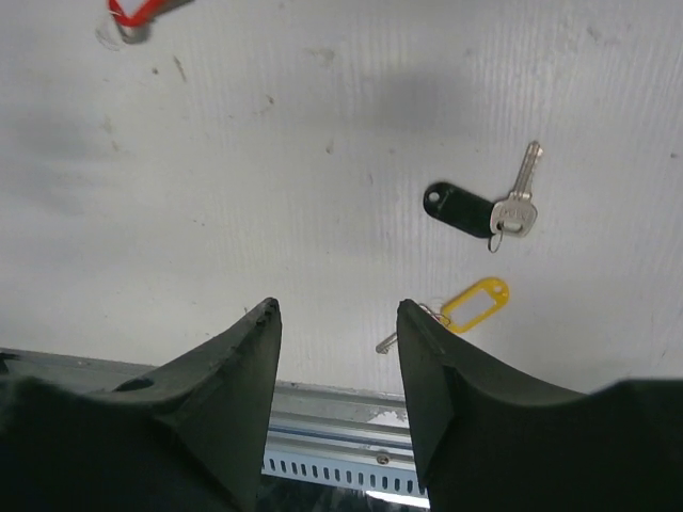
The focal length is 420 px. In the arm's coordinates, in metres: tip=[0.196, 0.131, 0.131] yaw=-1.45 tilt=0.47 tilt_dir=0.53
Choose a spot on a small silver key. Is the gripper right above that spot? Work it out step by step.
Small silver key: pixel (513, 216)
Going straight down, the gripper lands at: (379, 205)
Gap right in the picture ~ 0.077 m
Gap up in the picture ~ -0.001 m
Picture right, in the arm's axes = (cos(yaw), sin(yaw)) = (cos(-1.45), sin(-1.45)) = (0.121, -0.993)
Picture up, in the arm's axes = (-sin(yaw), cos(yaw)) = (0.993, 0.121)
Move = gap right * picture right + gap up * picture up = 0.077 * (0.121, -0.993) + (-0.001) * (0.993, 0.121) = (0.008, -0.077) m
New position = tip + move = (0.196, 0.131) + (0.008, -0.077) = (0.204, 0.054) m
Distance to move = sqrt(0.008**2 + (-0.077)**2) = 0.077 m
Lined up (within 0.02 m)? 0.077 >= 0.02, so no
